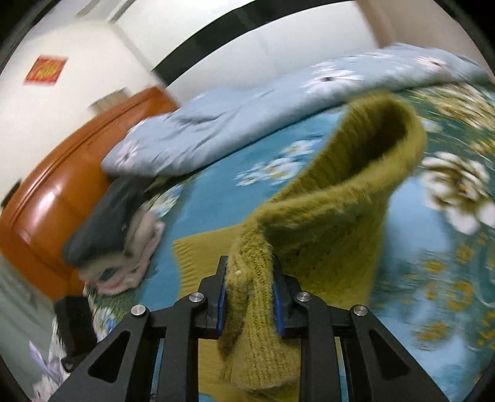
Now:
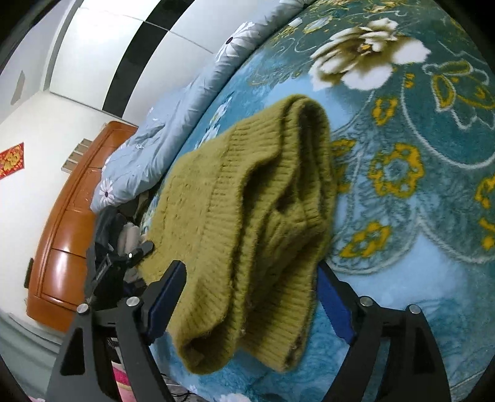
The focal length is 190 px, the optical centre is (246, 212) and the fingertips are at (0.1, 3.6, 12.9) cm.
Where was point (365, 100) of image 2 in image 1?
[455, 238]
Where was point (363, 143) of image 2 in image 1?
[449, 271]
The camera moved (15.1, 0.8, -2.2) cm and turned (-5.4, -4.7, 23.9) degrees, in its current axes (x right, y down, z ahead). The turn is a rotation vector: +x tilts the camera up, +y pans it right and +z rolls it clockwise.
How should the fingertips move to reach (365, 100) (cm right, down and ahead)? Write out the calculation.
Match in image 1: (455, 238)
Lens distortion: too large to triangulate
Estimated depth ≈ 11.0 cm
Right of the camera ≈ 9.5 cm
Down from the camera ≈ -9.0 cm
From the fingertips = (right, down, depth) − fingertips = (9.5, -9.0, 11.0) − (0.1, 3.6, 12.9) = (9.4, -12.6, -1.9) cm
Between the fingers? no
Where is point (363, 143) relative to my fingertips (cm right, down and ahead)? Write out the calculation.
Match in image 1: (449, 271)
Lens distortion: too large to triangulate
Estimated depth ≈ 10.9 cm
Right of the camera ≈ 8.2 cm
Down from the camera ≈ -4.9 cm
From the fingertips = (right, down, depth) − fingertips = (8.2, -4.9, 10.9) − (0.1, 3.6, 12.9) = (8.1, -8.5, -2.0) cm
Between the fingers? no
